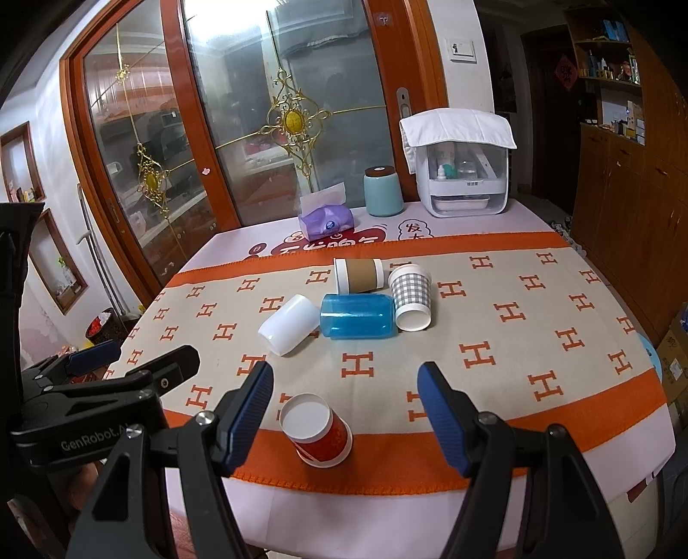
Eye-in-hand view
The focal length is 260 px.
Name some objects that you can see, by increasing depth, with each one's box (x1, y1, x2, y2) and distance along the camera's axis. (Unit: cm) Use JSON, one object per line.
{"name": "red paper cup", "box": [280, 393, 353, 468], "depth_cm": 22.4}
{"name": "blue plastic cup", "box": [320, 294, 397, 339], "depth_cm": 37.7}
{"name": "white plastic cup", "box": [258, 295, 320, 356], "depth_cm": 38.3}
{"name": "checkered paper cup", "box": [389, 264, 431, 332], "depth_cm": 38.5}
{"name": "brown paper cup", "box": [334, 259, 384, 295], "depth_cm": 44.9}
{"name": "white cloth", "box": [399, 108, 517, 174], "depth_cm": 52.0}
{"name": "clear plastic storage box", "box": [401, 109, 515, 217], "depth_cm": 57.7}
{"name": "purple tissue pack", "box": [298, 205, 354, 241], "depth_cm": 67.9}
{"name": "teal canister", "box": [363, 166, 403, 217], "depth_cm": 70.0}

